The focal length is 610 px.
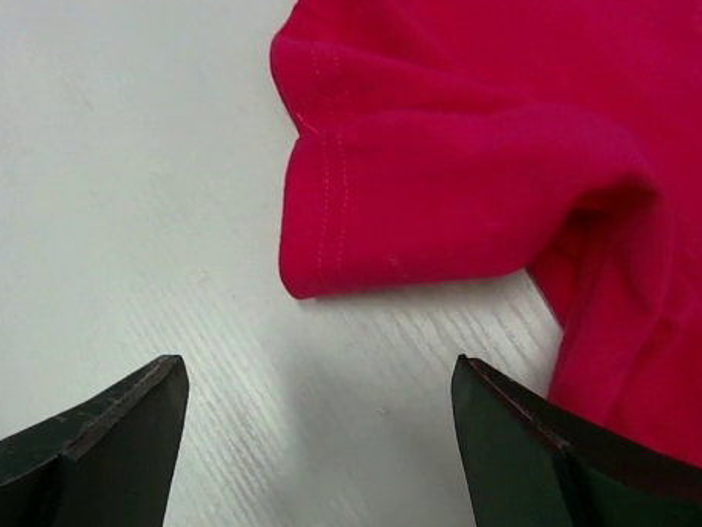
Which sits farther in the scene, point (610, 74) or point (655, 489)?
point (610, 74)

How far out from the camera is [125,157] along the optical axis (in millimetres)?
220

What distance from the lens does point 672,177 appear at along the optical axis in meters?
0.184

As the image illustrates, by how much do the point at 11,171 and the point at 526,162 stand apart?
0.189m

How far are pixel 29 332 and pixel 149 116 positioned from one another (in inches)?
3.56

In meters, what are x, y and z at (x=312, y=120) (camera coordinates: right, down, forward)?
(-0.013, -0.048, 0.206)

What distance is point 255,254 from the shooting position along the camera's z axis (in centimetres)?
20.3

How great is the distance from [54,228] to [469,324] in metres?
0.153

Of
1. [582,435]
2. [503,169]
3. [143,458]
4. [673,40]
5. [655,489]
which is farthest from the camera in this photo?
[673,40]

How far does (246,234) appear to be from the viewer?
0.205 m

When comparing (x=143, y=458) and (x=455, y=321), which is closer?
(x=143, y=458)

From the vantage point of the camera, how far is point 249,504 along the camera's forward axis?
0.186 m

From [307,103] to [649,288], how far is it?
120mm

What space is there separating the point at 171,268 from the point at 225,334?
0.102 ft

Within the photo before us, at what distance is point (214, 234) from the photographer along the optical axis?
20.7cm

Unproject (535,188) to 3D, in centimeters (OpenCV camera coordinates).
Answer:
(4.9, -2.0, 16.6)

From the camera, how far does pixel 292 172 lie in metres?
0.203

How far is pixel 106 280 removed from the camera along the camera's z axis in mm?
211

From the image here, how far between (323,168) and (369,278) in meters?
0.043

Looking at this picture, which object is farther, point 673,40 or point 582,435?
point 673,40

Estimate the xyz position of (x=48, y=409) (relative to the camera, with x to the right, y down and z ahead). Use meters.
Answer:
(-0.106, 0.051, 0.204)

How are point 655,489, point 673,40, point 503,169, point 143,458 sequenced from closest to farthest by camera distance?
point 655,489 → point 143,458 → point 503,169 → point 673,40

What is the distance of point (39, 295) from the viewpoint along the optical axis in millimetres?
214
